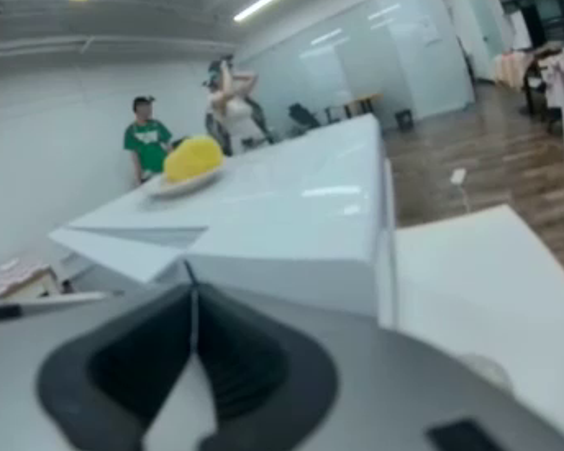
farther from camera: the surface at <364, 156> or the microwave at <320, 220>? The surface at <364, 156> sits farther back.
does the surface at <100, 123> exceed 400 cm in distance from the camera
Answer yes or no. no
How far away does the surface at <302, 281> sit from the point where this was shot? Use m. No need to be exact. The surface at <302, 281> sits about 0.11 m away.
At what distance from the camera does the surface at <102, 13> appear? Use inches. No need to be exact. 80 in, roughly.
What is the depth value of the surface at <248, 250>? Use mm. Roughly 122 mm from the viewpoint.
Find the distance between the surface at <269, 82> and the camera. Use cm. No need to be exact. Close to 505 cm.
